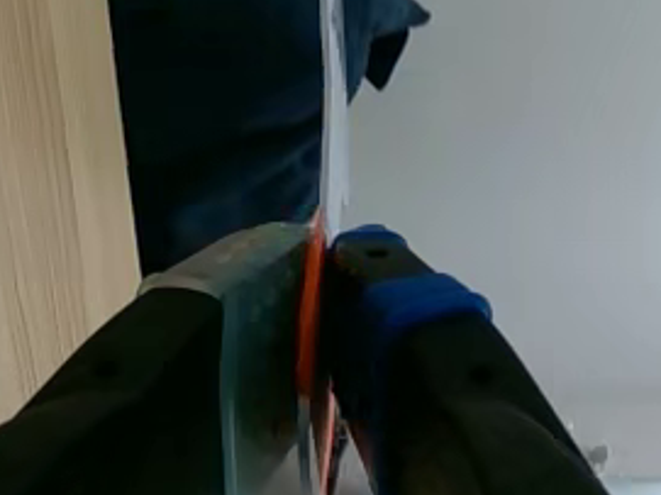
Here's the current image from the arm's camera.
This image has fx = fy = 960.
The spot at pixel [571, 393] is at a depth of 2.44 metres.
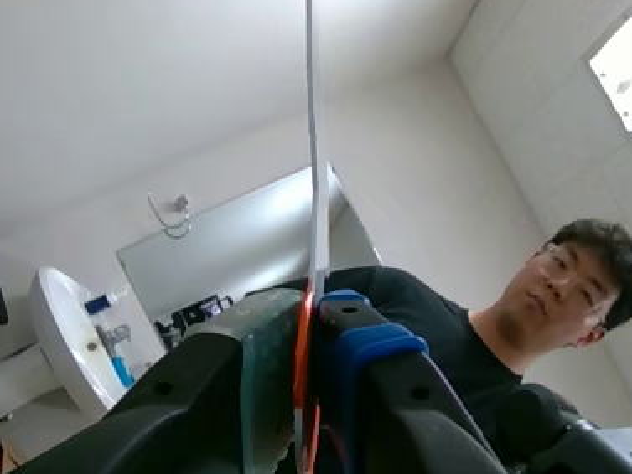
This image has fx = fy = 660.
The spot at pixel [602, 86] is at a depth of 1.98 metres.
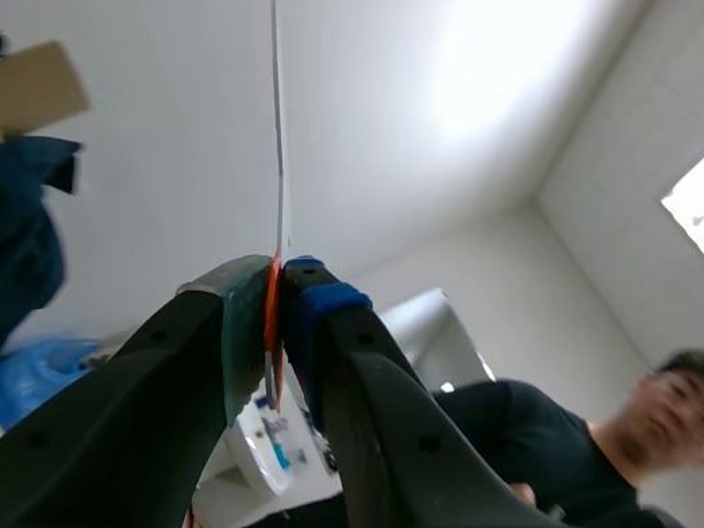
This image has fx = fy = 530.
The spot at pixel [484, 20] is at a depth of 1.41 metres.
